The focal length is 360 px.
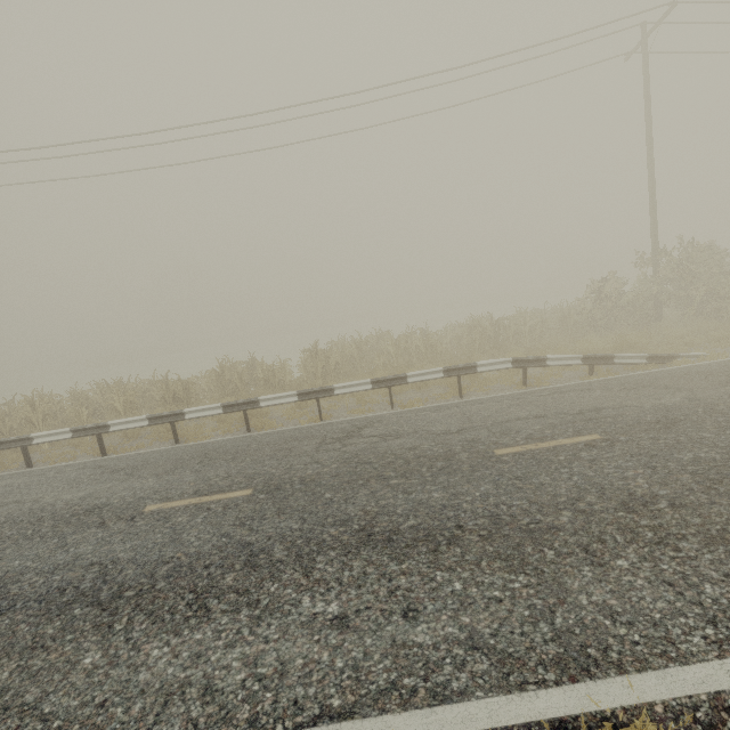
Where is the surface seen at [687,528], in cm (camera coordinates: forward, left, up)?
(380, -336, -171)

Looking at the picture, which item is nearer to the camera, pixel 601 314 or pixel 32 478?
pixel 32 478

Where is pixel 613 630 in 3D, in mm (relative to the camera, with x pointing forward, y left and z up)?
(2910, -1978, -2114)

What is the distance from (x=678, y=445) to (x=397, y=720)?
5.41 m

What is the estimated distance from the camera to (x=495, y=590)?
11.2 ft

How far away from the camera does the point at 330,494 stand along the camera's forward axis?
5551mm

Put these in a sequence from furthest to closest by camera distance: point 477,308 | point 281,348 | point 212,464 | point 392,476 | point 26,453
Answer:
point 477,308 → point 281,348 → point 26,453 → point 212,464 → point 392,476

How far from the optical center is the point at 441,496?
5.03m

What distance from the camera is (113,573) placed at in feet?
14.7

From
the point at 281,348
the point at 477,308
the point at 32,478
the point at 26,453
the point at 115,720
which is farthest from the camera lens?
the point at 477,308

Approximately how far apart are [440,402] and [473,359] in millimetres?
4446

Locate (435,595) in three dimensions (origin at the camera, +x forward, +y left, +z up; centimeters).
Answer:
(346, -67, -219)

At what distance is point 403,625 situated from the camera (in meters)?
3.22

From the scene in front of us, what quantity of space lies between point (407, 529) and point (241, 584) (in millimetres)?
1968

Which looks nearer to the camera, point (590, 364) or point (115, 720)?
point (115, 720)

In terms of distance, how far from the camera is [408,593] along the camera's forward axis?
11.6ft

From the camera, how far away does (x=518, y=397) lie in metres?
9.06

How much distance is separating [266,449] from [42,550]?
3.78 meters

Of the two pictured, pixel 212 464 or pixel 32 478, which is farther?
pixel 32 478

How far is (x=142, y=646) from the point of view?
11.2 feet

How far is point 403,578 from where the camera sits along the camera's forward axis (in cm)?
372

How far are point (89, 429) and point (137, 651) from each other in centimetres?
834
